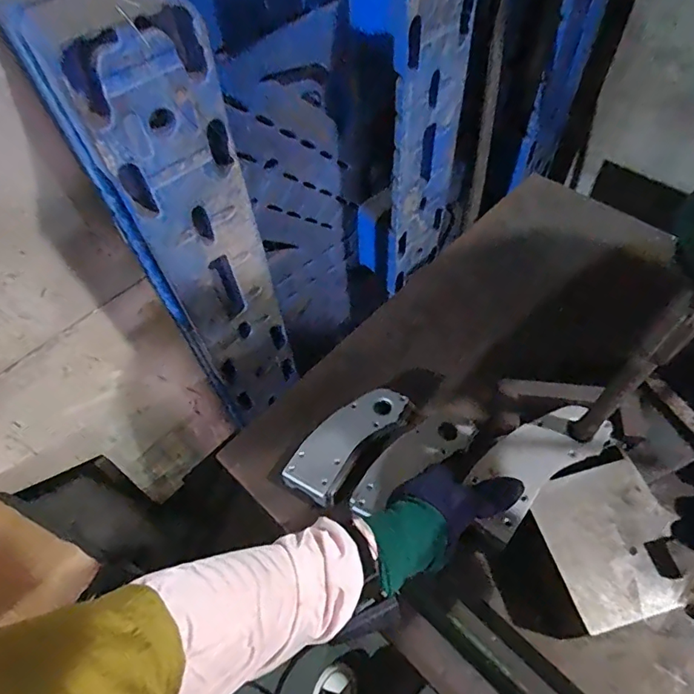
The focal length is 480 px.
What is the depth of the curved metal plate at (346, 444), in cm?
63.2
